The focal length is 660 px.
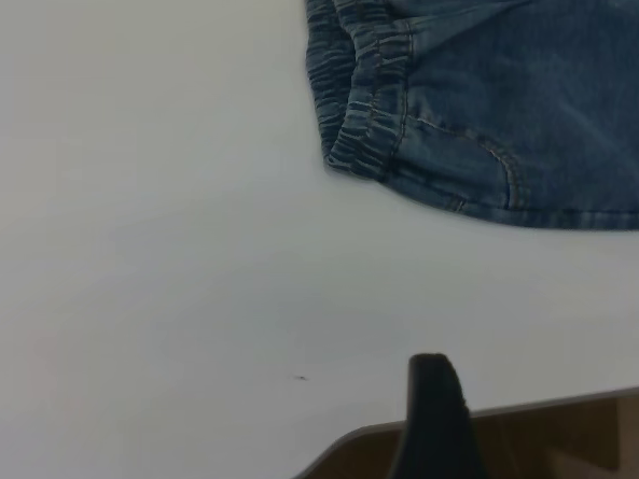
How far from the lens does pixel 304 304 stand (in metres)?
0.43

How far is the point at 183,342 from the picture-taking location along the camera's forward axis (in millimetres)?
419

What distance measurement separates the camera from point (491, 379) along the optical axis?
40.1 centimetres

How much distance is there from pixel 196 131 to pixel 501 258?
0.802 ft

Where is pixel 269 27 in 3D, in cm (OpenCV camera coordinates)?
(-4.1, -17.8, 55.8)

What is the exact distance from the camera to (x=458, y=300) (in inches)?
17.00

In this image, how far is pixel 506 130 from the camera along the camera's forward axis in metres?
0.48

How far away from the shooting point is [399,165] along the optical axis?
0.48 m

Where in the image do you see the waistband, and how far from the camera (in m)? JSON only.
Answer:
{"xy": [355, 94], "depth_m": 0.493}

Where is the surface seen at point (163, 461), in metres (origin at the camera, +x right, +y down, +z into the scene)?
(-0.089, 0.126, 0.377)

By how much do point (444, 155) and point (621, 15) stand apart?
192 millimetres

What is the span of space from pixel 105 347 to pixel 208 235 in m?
0.10

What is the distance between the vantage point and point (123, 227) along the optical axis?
0.46 meters

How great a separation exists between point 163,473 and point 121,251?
0.506 ft

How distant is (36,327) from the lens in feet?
1.39
